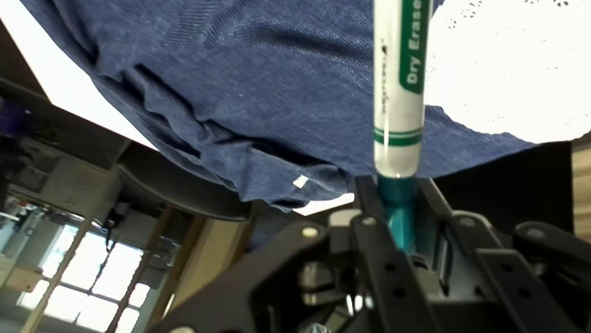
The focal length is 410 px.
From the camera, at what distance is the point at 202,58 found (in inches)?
22.69

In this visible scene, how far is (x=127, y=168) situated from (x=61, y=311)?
4.542 meters

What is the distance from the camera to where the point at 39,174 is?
4598 mm

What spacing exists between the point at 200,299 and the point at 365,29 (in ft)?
1.211

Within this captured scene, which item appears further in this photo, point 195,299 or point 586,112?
point 586,112

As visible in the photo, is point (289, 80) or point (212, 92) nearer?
point (289, 80)

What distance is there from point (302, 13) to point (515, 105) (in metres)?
0.250

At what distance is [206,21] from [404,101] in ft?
1.341

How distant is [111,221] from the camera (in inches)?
189.17

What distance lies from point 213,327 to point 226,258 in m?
3.790

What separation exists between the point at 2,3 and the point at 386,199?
0.743 m

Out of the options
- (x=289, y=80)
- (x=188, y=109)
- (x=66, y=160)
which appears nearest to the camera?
(x=289, y=80)

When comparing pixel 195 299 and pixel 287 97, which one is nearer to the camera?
pixel 195 299

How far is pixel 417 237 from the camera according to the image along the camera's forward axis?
160mm

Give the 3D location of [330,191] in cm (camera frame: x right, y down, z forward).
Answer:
(7.1, 5.1, 84.5)

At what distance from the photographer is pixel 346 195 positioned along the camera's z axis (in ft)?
2.894

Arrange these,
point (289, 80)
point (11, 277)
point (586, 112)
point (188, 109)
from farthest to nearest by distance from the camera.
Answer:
point (11, 277) > point (188, 109) > point (289, 80) > point (586, 112)

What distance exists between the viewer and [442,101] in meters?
0.475

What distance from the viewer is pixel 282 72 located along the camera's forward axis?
1.763 ft

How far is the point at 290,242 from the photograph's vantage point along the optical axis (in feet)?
0.380

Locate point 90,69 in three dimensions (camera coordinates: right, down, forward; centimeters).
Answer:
(-32.3, -15.4, 67.0)

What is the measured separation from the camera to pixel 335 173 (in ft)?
2.534

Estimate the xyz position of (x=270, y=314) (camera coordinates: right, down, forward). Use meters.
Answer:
(-0.006, 0.036, 0.103)
